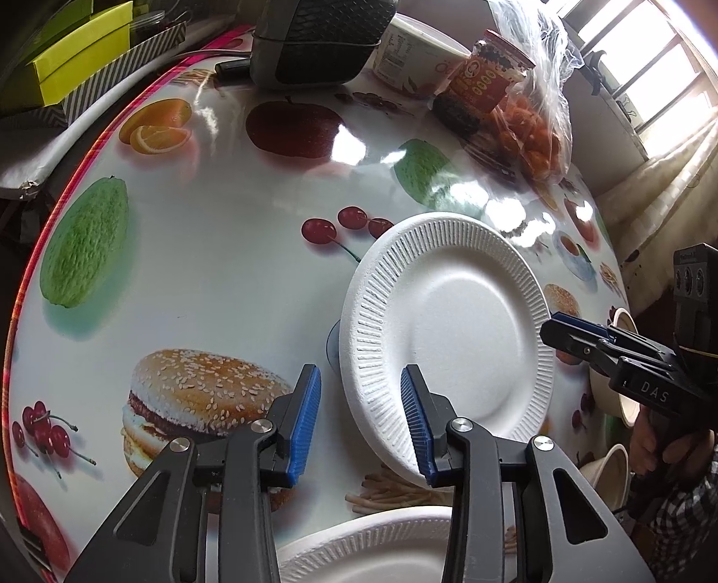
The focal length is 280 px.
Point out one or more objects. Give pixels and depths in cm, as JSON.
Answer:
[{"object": "large white plate", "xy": [450, 333], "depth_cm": 16.2}, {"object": "fruit-printed table", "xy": [215, 251], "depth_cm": 13.6}]

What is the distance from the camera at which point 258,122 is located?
7.07 inches

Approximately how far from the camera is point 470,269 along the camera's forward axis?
18.0 centimetres

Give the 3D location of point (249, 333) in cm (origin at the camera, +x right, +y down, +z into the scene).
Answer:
(-5.4, 2.1, 12.9)

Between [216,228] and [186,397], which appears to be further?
[216,228]

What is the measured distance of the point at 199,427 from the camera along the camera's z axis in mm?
105

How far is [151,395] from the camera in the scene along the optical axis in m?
0.101

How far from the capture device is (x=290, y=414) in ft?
0.268

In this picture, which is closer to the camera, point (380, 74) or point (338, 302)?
point (338, 302)

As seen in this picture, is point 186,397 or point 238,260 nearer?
point 186,397

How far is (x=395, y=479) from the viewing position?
0.411ft

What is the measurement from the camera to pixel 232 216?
5.77 inches

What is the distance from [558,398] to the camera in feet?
0.618

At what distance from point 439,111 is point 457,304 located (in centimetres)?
24.4

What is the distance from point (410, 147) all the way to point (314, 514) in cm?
28.0

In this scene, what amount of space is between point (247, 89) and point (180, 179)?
0.408 feet

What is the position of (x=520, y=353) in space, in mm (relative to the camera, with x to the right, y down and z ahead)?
(121, 45, 180)

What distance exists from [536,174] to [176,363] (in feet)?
1.408
